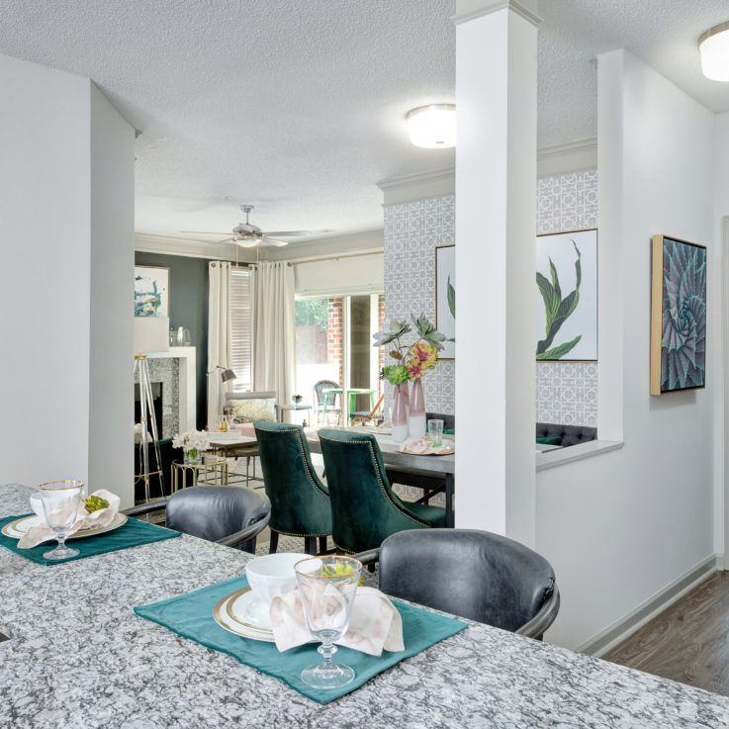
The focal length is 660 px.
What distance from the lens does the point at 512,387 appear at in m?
2.18

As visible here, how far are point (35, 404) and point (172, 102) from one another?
1.73m

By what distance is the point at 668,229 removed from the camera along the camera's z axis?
130 inches

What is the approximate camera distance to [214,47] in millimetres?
2898

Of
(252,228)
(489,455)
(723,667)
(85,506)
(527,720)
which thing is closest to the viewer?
(527,720)

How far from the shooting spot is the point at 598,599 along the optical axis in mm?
2756

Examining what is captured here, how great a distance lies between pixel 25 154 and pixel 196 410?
212 inches

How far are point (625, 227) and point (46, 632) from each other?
9.01 ft

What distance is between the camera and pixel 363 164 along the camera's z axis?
4.80 m

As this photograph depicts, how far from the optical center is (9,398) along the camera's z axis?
2.97 metres

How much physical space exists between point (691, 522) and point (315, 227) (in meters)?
4.98

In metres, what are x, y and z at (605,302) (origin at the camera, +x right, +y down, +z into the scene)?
(1.09, -0.28, 2.97)

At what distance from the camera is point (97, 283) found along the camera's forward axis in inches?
130

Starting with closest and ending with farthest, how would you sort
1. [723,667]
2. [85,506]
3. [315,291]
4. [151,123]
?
[85,506], [723,667], [151,123], [315,291]

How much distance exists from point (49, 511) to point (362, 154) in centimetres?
375

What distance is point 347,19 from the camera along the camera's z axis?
8.64 feet

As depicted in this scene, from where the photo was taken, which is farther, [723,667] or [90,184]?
[90,184]

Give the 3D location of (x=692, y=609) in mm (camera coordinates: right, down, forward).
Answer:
(1622, 1211, 3260)

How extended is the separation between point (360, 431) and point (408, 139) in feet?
6.21

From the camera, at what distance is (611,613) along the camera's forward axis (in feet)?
9.36

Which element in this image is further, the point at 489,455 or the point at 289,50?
the point at 289,50

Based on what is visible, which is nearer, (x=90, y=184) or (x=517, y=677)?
(x=517, y=677)

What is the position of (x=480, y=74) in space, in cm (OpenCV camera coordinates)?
(39, -97, 220)
